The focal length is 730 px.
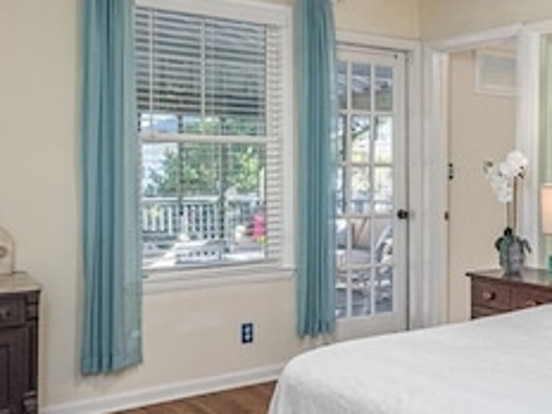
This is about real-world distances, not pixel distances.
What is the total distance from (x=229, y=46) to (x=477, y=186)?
2086 millimetres

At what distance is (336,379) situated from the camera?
2.35 metres

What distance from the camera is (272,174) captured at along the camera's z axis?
4.80m

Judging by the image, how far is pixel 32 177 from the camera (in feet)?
13.6

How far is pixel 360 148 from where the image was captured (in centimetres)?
516

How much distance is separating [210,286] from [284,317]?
0.56 m

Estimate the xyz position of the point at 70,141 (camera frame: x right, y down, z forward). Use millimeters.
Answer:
(-1070, -361, 4215)

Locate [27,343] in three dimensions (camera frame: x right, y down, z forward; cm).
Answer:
(-112, 63, 372)

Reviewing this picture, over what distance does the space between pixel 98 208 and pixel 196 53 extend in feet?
3.62

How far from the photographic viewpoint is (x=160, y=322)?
14.7ft

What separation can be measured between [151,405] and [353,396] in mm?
2407

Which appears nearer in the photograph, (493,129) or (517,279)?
(517,279)

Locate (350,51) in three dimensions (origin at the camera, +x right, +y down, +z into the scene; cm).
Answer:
(54, -110, 509)

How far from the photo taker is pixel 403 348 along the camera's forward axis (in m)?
2.53

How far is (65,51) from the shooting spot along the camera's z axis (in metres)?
4.17

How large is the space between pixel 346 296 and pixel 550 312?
222cm

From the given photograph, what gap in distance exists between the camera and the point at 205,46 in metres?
4.58

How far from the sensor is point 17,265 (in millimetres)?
4111

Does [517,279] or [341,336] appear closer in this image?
[517,279]

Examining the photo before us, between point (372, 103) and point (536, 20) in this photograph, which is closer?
point (536, 20)

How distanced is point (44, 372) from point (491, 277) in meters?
2.47
